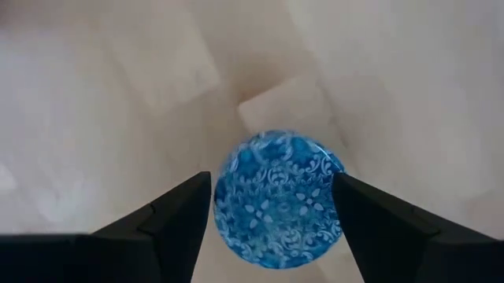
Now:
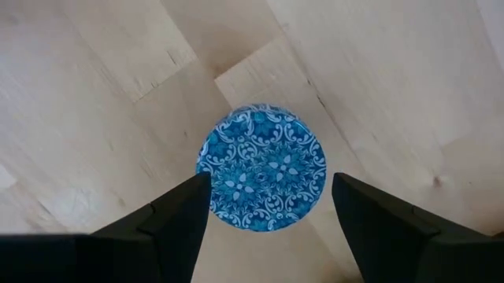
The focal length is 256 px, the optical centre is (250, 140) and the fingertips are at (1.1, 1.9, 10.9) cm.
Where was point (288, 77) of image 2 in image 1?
[314, 112]
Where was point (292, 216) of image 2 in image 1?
[307, 255]
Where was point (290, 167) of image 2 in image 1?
[316, 201]
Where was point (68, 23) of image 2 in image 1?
[96, 32]
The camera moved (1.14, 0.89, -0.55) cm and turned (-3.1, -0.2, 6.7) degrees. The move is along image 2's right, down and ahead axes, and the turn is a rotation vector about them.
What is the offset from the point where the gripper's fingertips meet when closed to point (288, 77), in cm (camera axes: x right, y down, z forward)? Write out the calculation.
Same point in image 1: (314, 112)
Lens distortion: small
With the camera's turn undone = (314, 112) rotated by (3.1, 0.2, -6.7) degrees = (311, 90)
Shift in x = 311 − 288 = 23 px
Pixels from centre = 311 − 250 = 61 px
Depth = (focal length × move right − pixels from centre × move ahead) ÷ shift = (256 × 1.14 − 61 × (-0.55)) ÷ 23 = (291.84 − (-33.55)) ÷ 23 = 325.39 ÷ 23 = 14.1 cm
Right of the camera = (x − centre x) × depth ÷ focal length = (288 − 250) × 14.1 ÷ 256 = 2.1 cm
Down from the camera = (y − centre y) × depth ÷ focal length = (77 − 140) × 14.1 ÷ 256 = -3.5 cm
Offset = (right, down, depth) − fingertips = (2.1, -3.5, 14.1) − (1.1, 1.9, 10.9) = (1.0, -5.4, 3.2) cm
Between the fingers? no
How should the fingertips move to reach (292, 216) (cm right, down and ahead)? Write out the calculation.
Same point in image 1: (307, 255)
Lens distortion: small
With the camera's turn undone = (307, 255) rotated by (3.1, 0.2, -6.7) degrees = (319, 232)
Shift in x = 319 − 292 = 27 px
Pixels from centre = 319 − 250 = 69 px
Depth = (focal length × move right − pixels from centre × move ahead) ÷ shift = (256 × 1.14 − 69 × (-0.55)) ÷ 27 = (291.84 − (-37.95)) ÷ 27 = 329.79 ÷ 27 = 12.2 cm
Right of the camera = (x − centre x) × depth ÷ focal length = (292 − 250) × 12.2 ÷ 256 = 2.0 cm
Down from the camera = (y − centre y) × depth ÷ focal length = (216 − 140) × 12.2 ÷ 256 = 3.6 cm
Offset = (right, down, depth) − fingertips = (2.0, 3.6, 12.2) − (1.1, 1.9, 10.9) = (0.9, 1.7, 1.3) cm
Between the fingers? no
